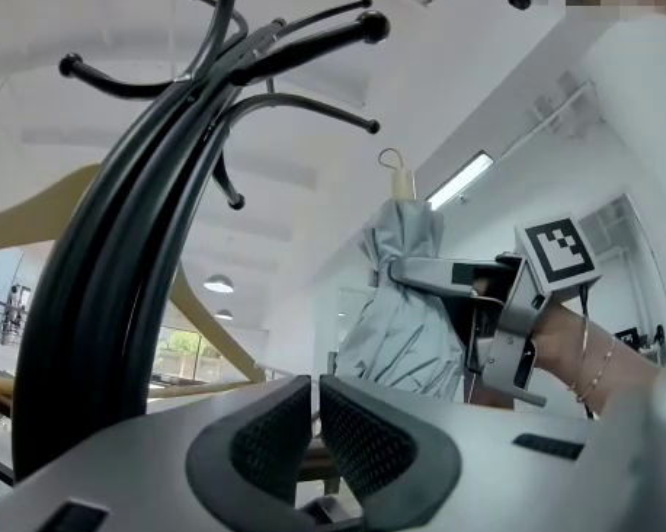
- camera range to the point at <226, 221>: 388.7 cm.
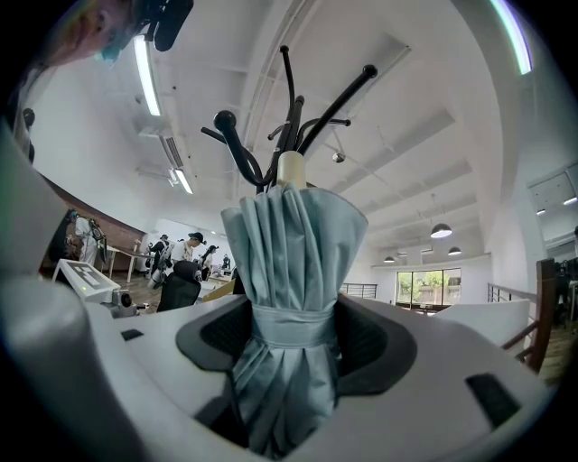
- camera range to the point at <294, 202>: 7.1 cm.
